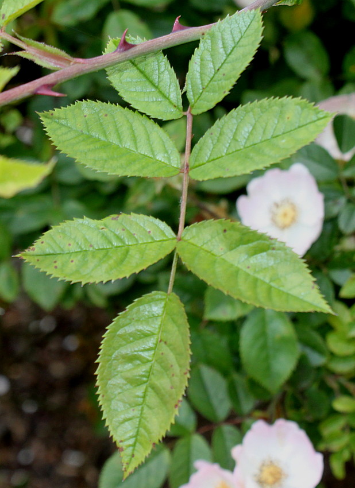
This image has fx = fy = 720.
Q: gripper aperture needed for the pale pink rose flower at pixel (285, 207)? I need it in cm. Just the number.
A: 3.7
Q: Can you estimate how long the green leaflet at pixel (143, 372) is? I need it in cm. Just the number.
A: 5.4
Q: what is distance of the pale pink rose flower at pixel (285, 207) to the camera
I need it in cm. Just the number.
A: 31.5
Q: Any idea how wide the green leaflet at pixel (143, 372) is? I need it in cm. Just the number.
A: 2.6
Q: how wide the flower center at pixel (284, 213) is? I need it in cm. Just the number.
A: 1.3
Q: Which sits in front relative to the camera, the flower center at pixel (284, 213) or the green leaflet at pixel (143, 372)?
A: green leaflet
